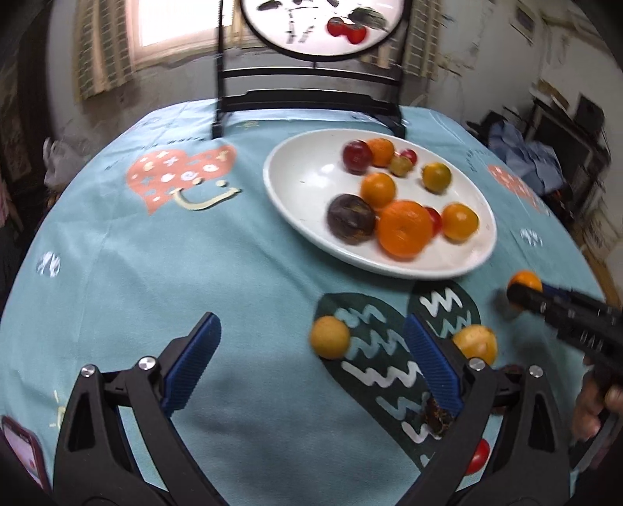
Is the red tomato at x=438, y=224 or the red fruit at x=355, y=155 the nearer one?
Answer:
the red tomato
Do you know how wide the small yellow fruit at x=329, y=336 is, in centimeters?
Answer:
2.5 centimeters
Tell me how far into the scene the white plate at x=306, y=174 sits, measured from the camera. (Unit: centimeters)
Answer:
26.6 centimeters
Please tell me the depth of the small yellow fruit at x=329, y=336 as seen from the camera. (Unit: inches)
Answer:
5.3 inches
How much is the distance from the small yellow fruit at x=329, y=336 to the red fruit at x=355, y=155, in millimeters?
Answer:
208 millimeters
